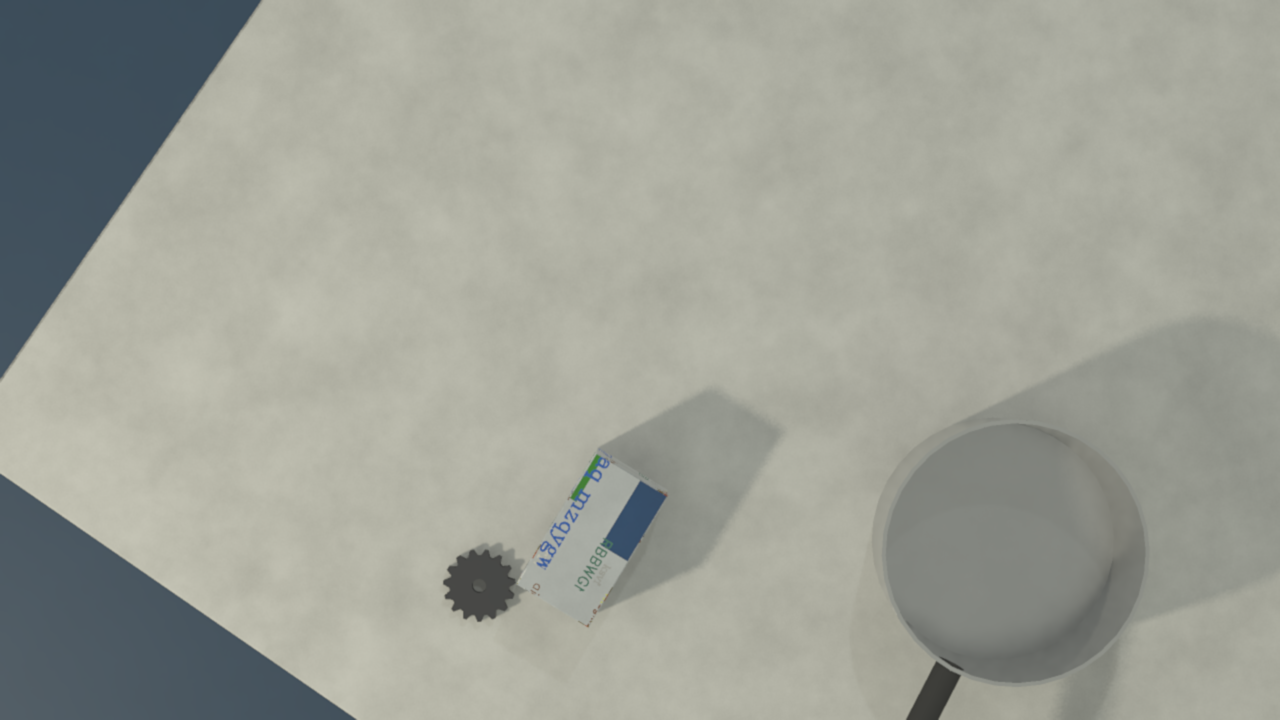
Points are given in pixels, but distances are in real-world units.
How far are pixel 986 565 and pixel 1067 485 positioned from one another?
0.090 metres

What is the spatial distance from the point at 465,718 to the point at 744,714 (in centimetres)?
22.1

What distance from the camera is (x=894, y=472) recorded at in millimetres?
2013

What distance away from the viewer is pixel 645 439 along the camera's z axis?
202.5cm

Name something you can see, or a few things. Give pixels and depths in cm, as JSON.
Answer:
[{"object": "gear", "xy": [475, 598], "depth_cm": 201.7}]

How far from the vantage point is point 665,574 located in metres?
2.027

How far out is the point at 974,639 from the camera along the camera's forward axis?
2024 millimetres

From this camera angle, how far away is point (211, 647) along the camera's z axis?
8.739 ft

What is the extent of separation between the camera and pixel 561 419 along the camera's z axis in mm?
2025

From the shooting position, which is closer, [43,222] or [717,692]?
[717,692]

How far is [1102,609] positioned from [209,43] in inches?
45.89

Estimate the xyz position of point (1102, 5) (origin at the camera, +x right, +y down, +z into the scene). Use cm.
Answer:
(36.5, -27.9, 202.0)

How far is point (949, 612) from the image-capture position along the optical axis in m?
2.023

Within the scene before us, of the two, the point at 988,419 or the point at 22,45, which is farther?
the point at 22,45

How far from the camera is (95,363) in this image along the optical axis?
2.024m

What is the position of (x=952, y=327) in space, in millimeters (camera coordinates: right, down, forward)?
(247, -26, 2024)

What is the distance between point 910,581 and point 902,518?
0.050m
